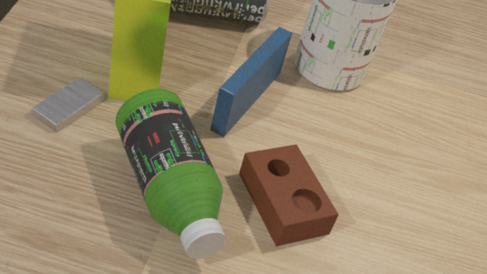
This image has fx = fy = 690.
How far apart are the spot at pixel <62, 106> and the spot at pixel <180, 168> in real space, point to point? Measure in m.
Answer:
~0.147 m
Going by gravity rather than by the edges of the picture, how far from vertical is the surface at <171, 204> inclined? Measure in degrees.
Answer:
~32 degrees
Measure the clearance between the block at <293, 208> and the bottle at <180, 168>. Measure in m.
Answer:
~0.036 m
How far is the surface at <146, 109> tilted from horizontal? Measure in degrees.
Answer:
~22 degrees
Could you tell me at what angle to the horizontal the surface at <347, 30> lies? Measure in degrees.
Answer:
~90 degrees
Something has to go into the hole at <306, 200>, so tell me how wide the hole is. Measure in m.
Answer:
~0.024 m
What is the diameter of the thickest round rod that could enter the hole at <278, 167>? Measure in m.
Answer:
~0.019 m
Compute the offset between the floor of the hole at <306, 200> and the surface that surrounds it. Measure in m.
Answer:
~0.008 m
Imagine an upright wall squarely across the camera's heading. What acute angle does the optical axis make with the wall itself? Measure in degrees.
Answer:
~46 degrees
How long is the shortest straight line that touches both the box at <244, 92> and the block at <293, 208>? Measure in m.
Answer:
~0.042 m
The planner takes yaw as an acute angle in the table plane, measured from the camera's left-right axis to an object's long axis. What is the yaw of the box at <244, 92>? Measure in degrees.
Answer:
~62 degrees
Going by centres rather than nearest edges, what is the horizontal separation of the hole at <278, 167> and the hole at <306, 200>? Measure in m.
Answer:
~0.038 m
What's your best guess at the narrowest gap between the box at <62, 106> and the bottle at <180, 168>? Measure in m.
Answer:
~0.044 m
